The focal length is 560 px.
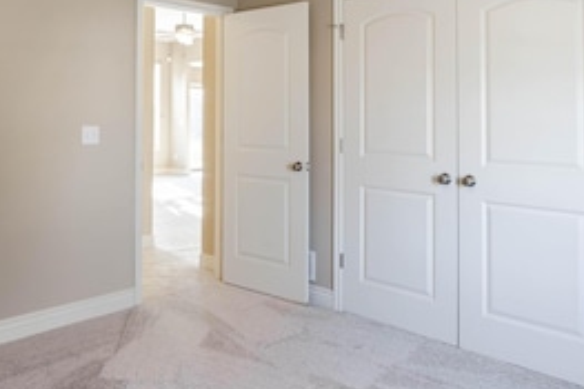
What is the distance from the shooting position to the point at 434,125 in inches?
134

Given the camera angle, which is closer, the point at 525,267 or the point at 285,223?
the point at 525,267

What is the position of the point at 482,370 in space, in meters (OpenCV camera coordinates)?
(0.94, 0.85, 3.22)

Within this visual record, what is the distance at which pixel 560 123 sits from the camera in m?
2.97

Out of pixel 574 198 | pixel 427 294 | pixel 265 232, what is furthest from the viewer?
pixel 265 232

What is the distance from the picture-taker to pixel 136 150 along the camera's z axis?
372 cm

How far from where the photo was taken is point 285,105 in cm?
402

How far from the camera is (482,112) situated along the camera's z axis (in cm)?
320

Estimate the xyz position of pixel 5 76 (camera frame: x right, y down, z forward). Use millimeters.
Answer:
(-1677, -688, 3021)

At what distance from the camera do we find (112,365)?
3.01 meters

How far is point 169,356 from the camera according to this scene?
10.3ft

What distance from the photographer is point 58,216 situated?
3.39m

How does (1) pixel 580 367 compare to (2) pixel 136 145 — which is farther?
(2) pixel 136 145

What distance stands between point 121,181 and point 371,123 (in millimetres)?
1700

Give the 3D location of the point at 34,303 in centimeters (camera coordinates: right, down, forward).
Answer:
(-156, 62, 335)

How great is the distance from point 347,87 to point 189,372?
6.49ft

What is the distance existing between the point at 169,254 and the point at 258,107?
1856mm

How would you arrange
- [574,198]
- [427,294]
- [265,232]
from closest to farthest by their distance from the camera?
[574,198]
[427,294]
[265,232]

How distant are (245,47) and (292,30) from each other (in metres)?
0.44

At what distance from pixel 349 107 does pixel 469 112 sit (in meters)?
0.80

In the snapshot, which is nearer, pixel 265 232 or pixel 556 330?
pixel 556 330

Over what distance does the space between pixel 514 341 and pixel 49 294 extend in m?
2.63

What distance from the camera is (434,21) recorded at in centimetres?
330
